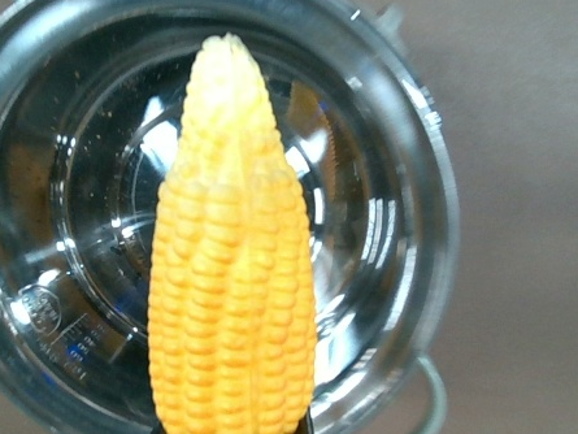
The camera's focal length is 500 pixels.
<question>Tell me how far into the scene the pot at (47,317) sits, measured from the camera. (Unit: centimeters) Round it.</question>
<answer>It's roughly 26 centimeters from the lens.</answer>
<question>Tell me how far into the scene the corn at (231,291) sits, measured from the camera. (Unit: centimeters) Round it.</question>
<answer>It's roughly 12 centimeters from the lens.</answer>
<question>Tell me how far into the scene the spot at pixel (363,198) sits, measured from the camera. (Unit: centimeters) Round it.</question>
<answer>It's roughly 25 centimeters from the lens.</answer>
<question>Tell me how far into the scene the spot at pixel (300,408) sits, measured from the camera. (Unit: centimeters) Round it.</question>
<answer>It's roughly 13 centimeters from the lens.</answer>
